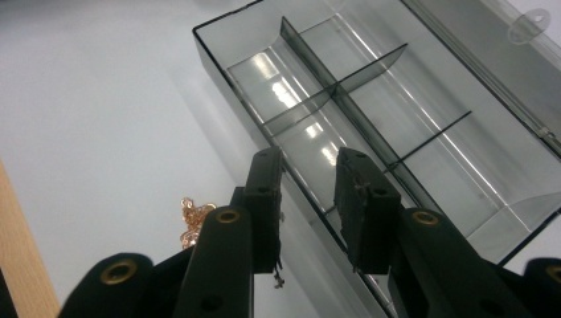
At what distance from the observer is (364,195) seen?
74mm

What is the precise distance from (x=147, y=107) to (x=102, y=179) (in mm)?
52

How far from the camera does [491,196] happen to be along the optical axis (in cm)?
18.2

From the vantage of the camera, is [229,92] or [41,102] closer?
[229,92]

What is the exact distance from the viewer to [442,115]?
0.633 ft

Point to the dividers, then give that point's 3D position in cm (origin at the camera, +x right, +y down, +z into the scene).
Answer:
(344, 85), at (4.1, -4.6, 18.2)

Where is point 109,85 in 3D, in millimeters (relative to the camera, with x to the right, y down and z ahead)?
(-115, -49, 192)

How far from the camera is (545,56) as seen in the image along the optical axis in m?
0.226

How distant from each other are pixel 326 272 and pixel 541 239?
138 millimetres

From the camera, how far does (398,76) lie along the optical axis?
20.5cm

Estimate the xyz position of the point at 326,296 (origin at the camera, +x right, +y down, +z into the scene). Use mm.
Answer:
(26, 76, 159)

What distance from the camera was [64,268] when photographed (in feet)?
0.506

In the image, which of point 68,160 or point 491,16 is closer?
point 68,160

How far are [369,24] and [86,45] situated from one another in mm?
206

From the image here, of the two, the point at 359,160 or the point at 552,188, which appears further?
the point at 552,188

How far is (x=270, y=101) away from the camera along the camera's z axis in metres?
0.195

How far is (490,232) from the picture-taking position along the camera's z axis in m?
0.175

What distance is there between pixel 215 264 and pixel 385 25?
0.714ft
